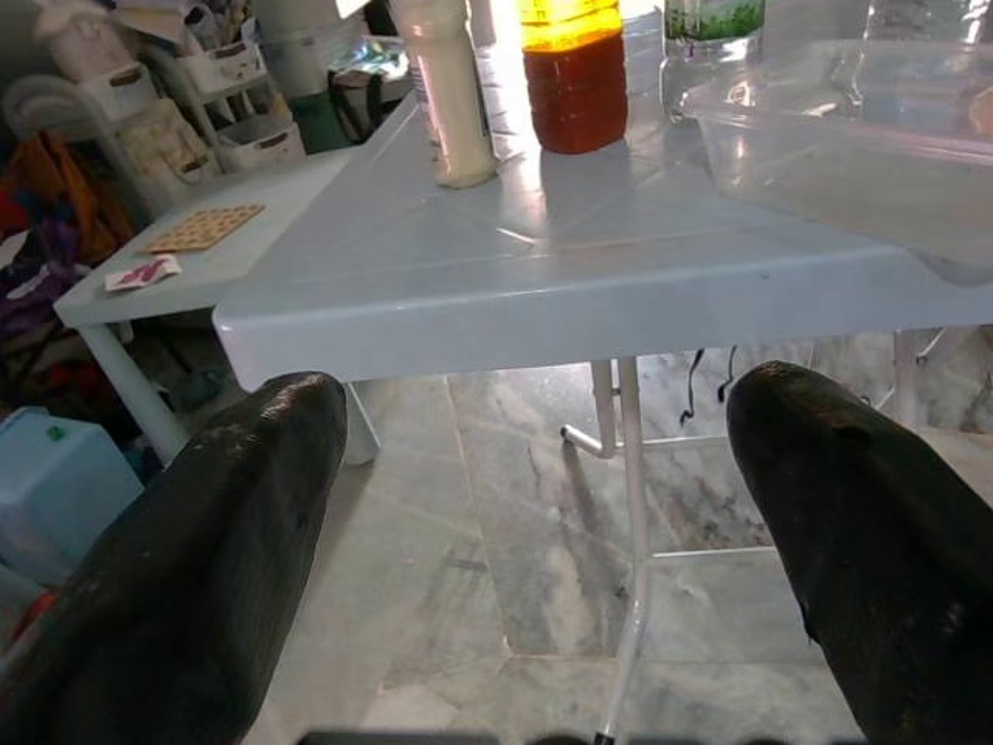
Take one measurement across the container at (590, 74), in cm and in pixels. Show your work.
True size ~ 6.3 cm
Opposite edges: (528, 78), (624, 72)
Apparent size = sqrt((624 - 528)**2 + (78 - 72)**2) = 96 px
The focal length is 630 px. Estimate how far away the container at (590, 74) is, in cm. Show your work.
Distance from the camera = focal length * true size / apparent size = 630 * 6.3 / 96 = 41.3 cm
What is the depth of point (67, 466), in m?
1.089
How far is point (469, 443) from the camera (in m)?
1.321
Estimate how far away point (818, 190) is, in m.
0.287
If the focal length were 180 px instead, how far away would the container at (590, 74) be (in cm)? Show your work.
Distance from the camera = focal length * true size / apparent size = 180 * 6.3 / 96 = 11.8 cm
